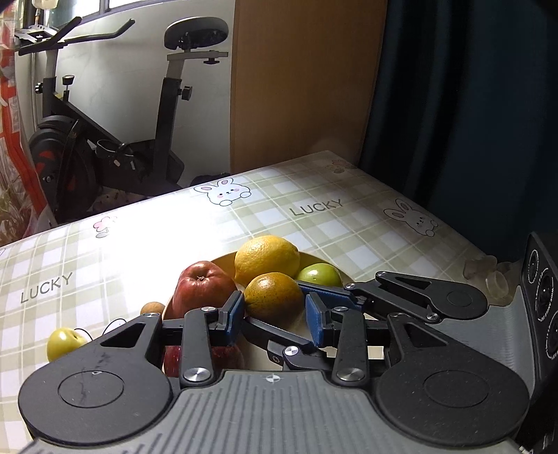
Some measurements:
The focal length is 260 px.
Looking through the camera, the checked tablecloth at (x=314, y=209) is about 39 cm away.
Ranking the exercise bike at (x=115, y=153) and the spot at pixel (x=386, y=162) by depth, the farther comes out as the exercise bike at (x=115, y=153).
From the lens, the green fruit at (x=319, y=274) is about 23 cm away.
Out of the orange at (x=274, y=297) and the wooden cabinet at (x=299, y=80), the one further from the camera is the wooden cabinet.
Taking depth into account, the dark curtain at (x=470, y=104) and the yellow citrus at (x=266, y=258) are 42 cm apart.
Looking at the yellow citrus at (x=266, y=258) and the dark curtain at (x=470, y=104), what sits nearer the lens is the yellow citrus.
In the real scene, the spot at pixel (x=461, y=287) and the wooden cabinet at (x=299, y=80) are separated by 50 cm, point to point.
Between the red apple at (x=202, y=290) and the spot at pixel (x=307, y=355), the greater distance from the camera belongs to the red apple at (x=202, y=290).
